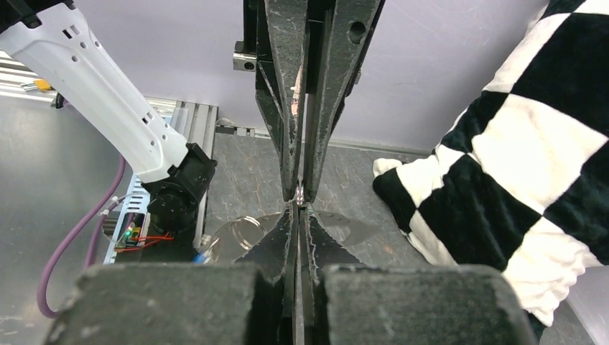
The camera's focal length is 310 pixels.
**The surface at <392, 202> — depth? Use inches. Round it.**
24 inches

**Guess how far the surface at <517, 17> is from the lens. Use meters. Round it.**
0.63 meters

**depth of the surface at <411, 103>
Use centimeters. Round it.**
77 centimeters

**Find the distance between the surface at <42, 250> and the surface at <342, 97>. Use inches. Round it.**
19 inches

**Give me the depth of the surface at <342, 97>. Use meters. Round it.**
0.15 meters

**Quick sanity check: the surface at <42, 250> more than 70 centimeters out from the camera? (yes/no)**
no

